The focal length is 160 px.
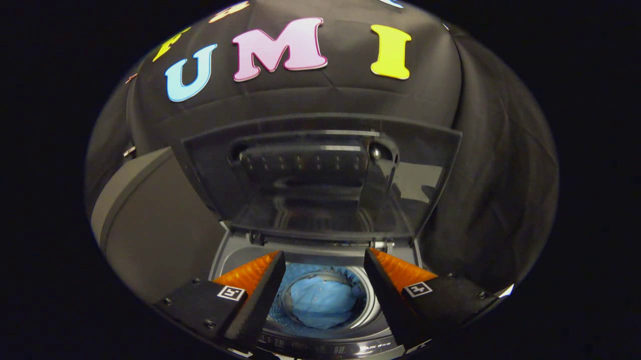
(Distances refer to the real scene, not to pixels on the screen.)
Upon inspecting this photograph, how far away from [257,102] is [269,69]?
156mm

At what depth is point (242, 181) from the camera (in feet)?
0.651

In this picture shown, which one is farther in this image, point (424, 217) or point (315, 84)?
point (315, 84)

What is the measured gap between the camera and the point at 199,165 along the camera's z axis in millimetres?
185

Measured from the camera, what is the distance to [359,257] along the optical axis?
0.819ft

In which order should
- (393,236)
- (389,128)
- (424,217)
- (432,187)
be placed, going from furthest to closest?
(393,236) → (424,217) → (432,187) → (389,128)

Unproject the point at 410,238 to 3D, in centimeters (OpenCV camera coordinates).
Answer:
(15.2, 10.4, 24.9)

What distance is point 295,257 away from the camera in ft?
0.865

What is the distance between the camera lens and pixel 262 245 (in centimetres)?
27.3

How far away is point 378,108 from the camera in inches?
20.30

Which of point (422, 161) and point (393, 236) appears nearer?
point (422, 161)

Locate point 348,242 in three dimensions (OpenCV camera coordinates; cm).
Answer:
(4.1, 10.7, 26.2)

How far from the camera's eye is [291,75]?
430 mm

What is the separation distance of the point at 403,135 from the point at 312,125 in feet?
0.292

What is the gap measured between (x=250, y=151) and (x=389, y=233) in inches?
9.55

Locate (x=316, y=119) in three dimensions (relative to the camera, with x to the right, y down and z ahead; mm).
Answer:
(-7, -72, 140)

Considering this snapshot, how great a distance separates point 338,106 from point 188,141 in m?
0.501

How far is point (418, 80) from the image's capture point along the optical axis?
40.8cm

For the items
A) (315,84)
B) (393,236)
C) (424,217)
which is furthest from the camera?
(315,84)

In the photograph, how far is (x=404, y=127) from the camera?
0.440 feet

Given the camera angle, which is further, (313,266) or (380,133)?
(313,266)

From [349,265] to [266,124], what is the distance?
276 millimetres

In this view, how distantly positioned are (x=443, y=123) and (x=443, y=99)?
125mm
